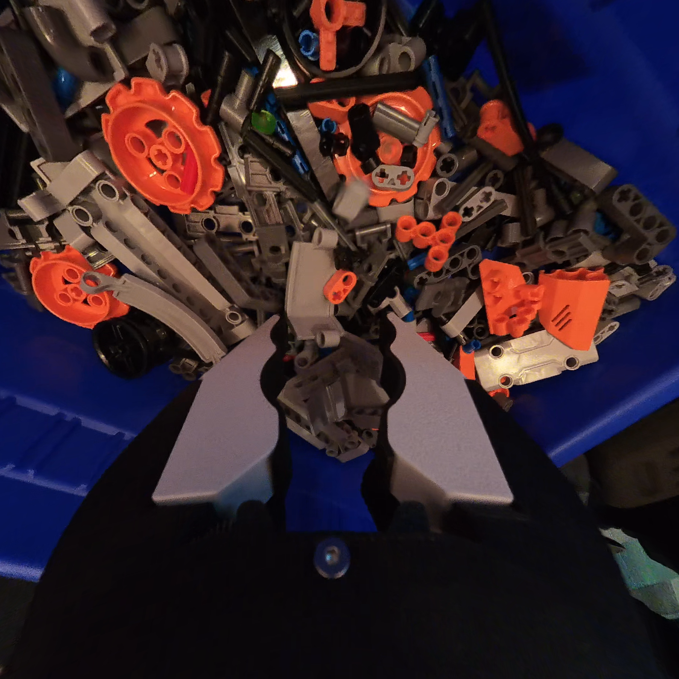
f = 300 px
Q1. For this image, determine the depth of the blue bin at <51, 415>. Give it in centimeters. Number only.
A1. 12.1

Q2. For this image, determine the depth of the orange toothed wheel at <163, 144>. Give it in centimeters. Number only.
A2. 10.4

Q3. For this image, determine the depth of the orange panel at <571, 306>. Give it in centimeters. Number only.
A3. 13.8

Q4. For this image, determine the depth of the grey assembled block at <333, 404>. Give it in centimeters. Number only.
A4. 15.4

